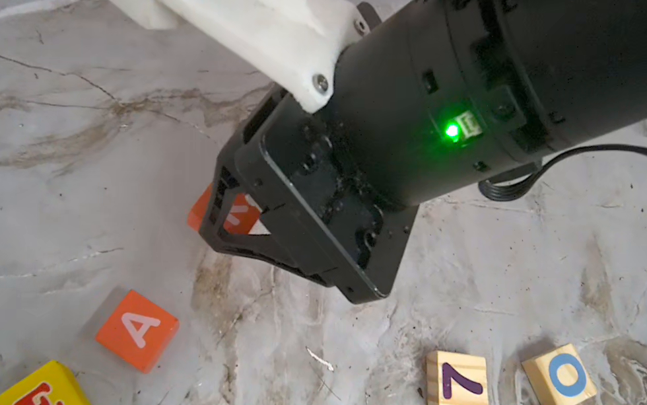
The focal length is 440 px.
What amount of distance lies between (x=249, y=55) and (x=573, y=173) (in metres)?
0.303

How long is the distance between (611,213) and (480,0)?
11.67 inches

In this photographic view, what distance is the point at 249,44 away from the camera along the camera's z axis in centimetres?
13.7

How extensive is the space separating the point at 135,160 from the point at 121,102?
0.137 ft

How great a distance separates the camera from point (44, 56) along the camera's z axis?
0.952 ft

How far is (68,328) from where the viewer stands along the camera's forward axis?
22.6 cm

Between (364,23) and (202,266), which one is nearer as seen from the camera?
(364,23)

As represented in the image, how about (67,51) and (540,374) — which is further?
(67,51)

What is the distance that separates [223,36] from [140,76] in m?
0.189

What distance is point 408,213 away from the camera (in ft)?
0.546

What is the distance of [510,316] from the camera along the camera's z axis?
289mm

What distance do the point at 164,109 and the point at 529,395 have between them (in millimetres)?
286

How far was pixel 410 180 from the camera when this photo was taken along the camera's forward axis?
0.141 m

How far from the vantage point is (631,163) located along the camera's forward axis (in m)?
0.371

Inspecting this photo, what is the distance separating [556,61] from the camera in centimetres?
10.5

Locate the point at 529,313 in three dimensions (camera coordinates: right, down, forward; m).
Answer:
(0.134, 0.069, 0.294)

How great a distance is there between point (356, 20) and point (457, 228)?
18.2 centimetres

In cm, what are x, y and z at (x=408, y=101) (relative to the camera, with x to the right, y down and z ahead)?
(2.3, -2.6, 12.7)

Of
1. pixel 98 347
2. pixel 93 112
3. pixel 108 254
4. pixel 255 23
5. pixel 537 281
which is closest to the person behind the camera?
pixel 255 23

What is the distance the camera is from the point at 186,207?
269 millimetres

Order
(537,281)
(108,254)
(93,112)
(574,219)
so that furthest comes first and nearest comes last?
(574,219) → (537,281) → (93,112) → (108,254)

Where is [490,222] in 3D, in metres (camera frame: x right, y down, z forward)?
(0.116, 0.014, 0.317)

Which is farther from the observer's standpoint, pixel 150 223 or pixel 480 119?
pixel 150 223
